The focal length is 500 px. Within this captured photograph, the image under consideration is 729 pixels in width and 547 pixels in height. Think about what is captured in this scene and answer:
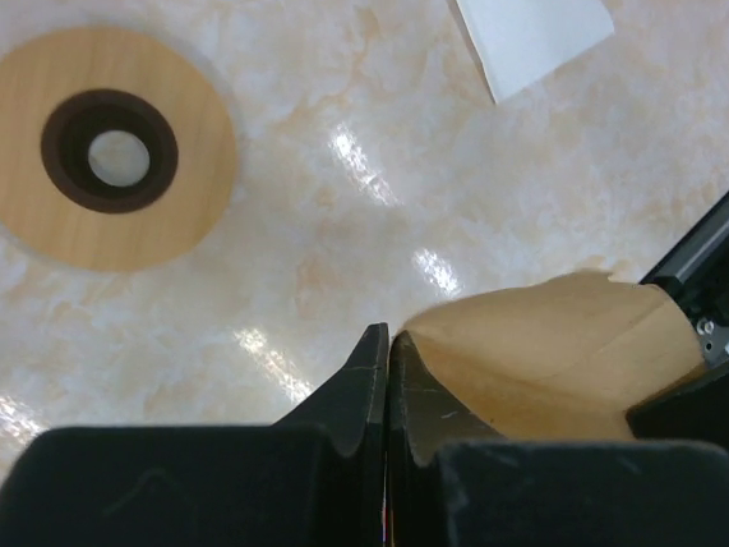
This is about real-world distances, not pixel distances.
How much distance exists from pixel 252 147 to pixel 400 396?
23.6cm

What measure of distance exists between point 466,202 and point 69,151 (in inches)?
9.22

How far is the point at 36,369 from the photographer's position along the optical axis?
0.887ft

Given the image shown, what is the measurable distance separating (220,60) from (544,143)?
22.5 centimetres

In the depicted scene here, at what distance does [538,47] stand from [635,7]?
0.098 metres

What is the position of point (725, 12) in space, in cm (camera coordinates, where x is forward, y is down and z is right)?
(40.0, -21.7, 30.0)

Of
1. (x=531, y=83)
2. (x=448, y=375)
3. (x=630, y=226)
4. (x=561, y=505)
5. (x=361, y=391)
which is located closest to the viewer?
(x=561, y=505)

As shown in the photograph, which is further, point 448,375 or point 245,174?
point 245,174

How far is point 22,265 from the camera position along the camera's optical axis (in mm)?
265

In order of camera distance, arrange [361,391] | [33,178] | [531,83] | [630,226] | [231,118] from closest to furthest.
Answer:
[361,391] → [33,178] → [231,118] → [531,83] → [630,226]

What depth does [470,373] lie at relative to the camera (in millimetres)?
151

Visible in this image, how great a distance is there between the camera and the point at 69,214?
0.246 metres

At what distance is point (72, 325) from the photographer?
0.899 feet

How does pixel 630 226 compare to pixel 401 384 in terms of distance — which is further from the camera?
pixel 630 226

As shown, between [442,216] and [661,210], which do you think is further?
[661,210]

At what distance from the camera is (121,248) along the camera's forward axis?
0.836 ft

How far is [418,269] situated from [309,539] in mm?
303

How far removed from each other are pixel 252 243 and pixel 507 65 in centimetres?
21.2

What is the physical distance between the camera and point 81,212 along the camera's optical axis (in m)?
0.248

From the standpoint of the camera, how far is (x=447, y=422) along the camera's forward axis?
0.079 metres

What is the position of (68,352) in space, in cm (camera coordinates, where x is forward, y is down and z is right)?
(27.4, 4.3, -16.0)

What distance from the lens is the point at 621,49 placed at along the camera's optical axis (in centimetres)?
37.0

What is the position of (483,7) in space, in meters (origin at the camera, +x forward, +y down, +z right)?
(0.332, -0.179, 0.080)
